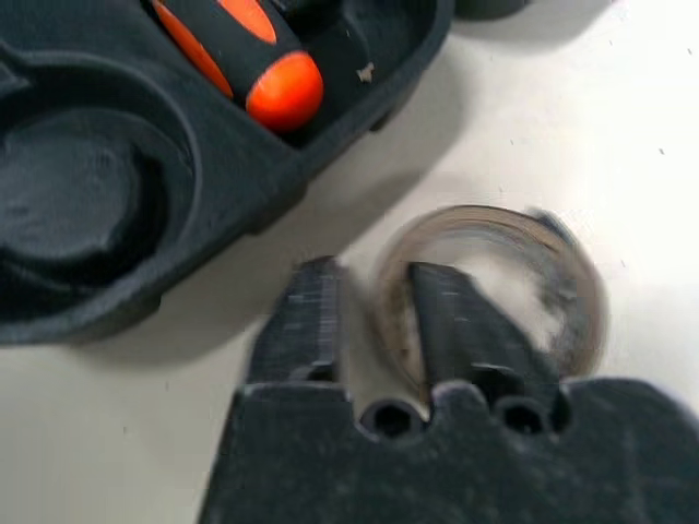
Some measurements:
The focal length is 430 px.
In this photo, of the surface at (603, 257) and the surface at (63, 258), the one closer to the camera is the surface at (63, 258).
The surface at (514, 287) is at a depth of 11 cm.
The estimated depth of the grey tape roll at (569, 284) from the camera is 11 cm.
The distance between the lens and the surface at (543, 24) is 14 cm.
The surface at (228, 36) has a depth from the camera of 10 cm.
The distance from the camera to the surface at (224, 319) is 10 cm.
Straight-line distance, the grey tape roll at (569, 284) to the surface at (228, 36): 10 cm.
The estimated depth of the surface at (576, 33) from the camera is 14 cm.
